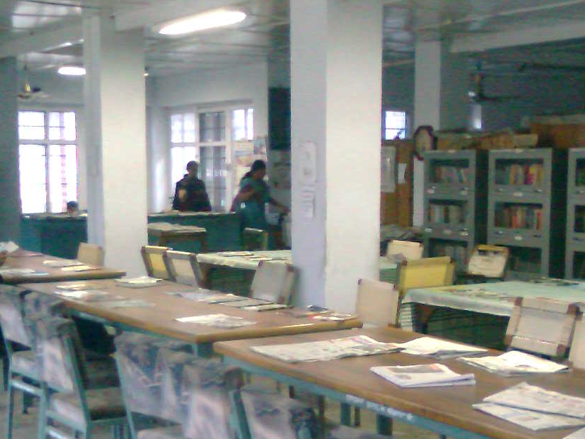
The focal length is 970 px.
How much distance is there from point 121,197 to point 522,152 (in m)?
4.09

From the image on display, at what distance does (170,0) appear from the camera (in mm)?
9036

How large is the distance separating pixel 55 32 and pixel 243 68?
4706 millimetres

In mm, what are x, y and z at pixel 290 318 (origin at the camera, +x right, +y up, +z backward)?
(-12, -504, -4913)

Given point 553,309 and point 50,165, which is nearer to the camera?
point 553,309

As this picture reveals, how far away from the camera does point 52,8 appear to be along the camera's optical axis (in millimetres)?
9639

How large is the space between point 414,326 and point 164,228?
530 centimetres

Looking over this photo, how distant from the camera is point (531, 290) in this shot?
6439 millimetres

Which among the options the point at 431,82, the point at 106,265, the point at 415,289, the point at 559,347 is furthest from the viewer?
the point at 431,82

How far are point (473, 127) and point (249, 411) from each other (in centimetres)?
1275

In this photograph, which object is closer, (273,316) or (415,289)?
(273,316)

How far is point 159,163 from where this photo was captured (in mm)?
18549

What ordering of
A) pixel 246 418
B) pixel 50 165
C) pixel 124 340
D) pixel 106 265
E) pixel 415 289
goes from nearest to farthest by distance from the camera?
1. pixel 246 418
2. pixel 124 340
3. pixel 415 289
4. pixel 106 265
5. pixel 50 165

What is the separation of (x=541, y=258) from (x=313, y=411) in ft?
24.3

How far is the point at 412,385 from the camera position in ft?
10.9

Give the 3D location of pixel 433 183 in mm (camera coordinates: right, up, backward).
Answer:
(1585, 397, -10852)

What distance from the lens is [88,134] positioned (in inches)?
394

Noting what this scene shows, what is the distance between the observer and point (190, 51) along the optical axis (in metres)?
13.4

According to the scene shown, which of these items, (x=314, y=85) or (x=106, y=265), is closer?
(x=314, y=85)

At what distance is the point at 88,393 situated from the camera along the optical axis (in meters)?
4.78

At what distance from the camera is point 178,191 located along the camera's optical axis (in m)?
13.9

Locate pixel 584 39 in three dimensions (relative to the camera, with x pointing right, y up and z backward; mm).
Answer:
(3441, 2111, -11403)

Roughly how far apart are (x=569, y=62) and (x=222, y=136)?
615 centimetres
